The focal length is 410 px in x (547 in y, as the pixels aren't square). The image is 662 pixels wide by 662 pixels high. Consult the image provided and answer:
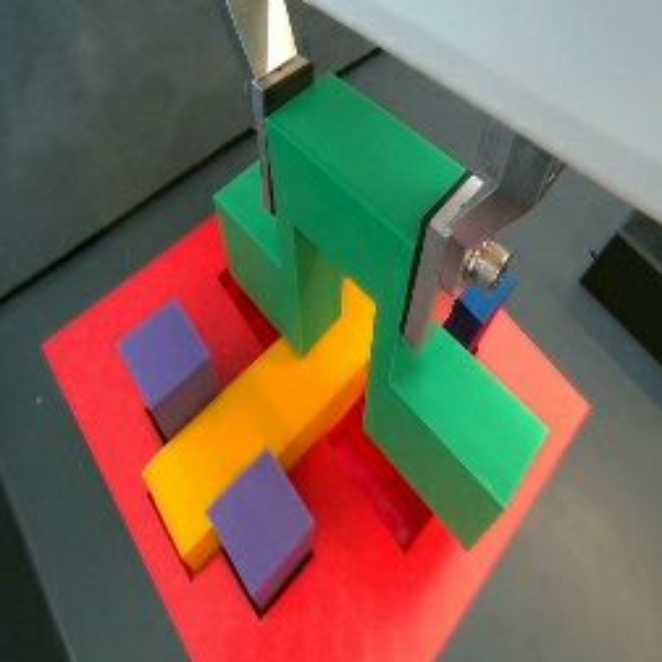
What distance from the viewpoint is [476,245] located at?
0.10 metres

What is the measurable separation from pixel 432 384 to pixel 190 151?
0.931 feet

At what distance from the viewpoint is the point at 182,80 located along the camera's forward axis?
0.34 meters

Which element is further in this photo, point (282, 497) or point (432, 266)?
point (282, 497)

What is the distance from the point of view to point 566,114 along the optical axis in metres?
0.06

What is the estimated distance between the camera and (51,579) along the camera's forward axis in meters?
0.23

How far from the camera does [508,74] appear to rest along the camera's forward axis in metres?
0.06

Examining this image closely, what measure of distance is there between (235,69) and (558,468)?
0.35 m

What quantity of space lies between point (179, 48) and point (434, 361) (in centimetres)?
30.2

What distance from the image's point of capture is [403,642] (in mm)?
191

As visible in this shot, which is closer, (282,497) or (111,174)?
(282,497)

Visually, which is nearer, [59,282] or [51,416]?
[51,416]

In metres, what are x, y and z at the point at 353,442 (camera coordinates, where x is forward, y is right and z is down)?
(0.267, 0.014, 0.054)

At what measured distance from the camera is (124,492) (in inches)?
8.06

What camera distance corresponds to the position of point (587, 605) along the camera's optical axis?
0.25 metres

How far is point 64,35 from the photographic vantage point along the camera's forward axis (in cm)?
29.3

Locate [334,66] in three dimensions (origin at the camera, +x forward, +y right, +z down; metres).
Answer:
(0.417, 0.004, -0.201)

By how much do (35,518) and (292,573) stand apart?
16.7 centimetres

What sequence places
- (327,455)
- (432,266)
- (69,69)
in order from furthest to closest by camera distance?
(69,69) > (327,455) > (432,266)

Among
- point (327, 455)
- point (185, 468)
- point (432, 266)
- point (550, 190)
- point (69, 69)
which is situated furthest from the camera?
point (550, 190)

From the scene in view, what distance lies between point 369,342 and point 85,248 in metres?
0.25

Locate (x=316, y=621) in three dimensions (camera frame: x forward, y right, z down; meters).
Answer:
(0.191, -0.007, 0.102)

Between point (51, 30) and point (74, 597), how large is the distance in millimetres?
287
